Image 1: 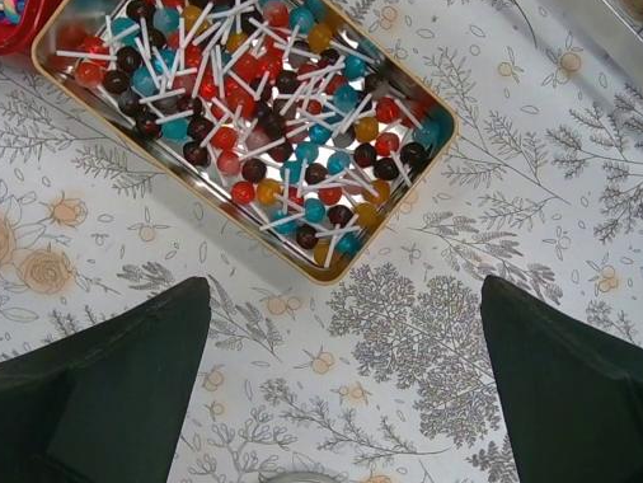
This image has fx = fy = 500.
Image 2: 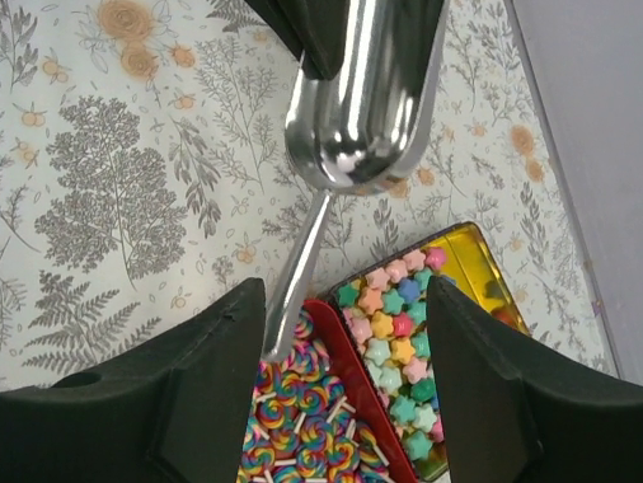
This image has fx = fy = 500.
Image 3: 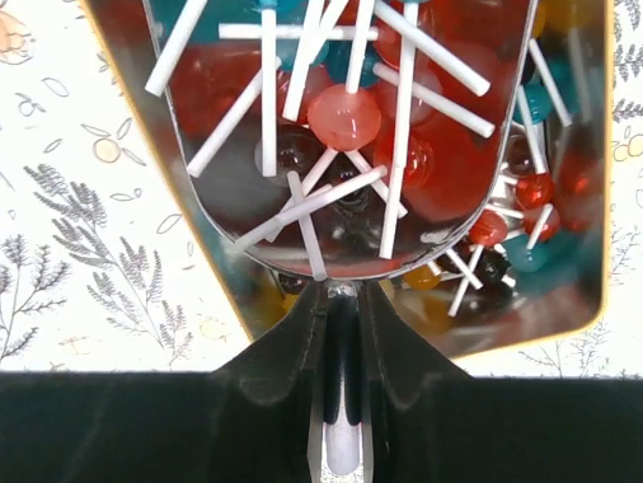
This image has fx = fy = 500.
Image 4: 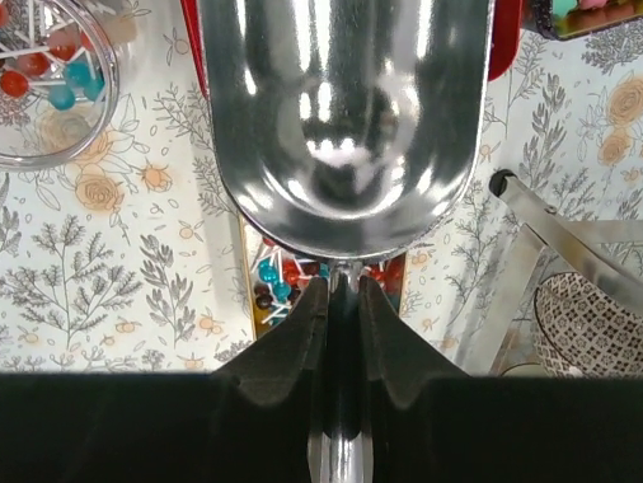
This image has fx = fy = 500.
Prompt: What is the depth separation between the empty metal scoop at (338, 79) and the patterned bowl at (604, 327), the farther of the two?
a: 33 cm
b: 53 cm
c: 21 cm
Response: a

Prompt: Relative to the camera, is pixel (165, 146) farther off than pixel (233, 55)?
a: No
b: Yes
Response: b

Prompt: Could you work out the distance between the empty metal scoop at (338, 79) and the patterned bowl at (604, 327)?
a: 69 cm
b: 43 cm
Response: b

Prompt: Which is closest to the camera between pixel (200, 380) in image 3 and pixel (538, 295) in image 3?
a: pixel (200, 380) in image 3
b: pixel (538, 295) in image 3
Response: a

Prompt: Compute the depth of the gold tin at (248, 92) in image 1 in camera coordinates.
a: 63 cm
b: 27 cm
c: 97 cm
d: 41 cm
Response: b

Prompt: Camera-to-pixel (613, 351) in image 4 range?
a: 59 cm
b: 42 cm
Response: b

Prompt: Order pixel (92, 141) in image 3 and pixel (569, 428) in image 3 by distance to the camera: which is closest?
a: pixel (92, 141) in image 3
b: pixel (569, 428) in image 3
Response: b

